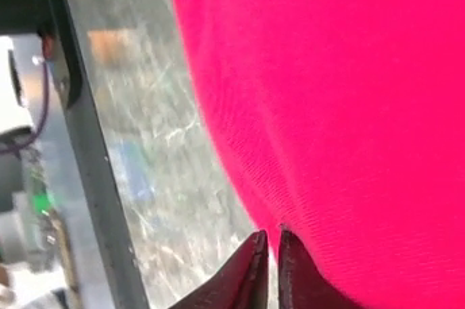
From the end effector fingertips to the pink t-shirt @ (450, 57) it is 2.9 inches.
